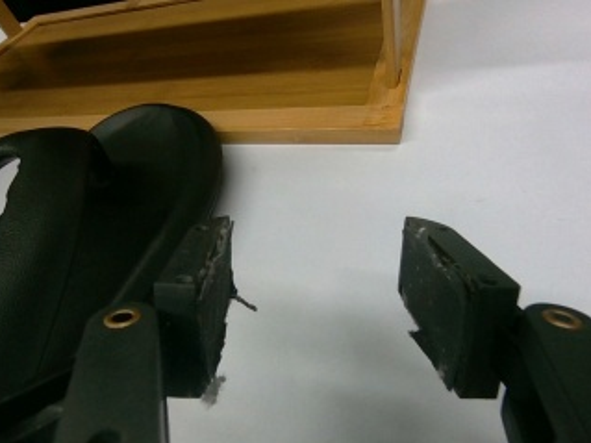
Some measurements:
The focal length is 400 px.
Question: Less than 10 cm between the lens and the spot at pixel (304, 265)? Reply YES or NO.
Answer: NO.

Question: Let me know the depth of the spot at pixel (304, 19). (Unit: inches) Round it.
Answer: 12 in.

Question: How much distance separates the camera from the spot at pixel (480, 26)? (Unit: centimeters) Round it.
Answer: 25 cm.

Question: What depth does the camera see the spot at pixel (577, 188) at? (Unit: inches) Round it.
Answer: 6 in.

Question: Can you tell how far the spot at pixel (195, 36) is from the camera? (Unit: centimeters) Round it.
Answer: 34 cm.

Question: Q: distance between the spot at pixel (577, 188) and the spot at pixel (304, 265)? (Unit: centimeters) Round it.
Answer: 11 cm.

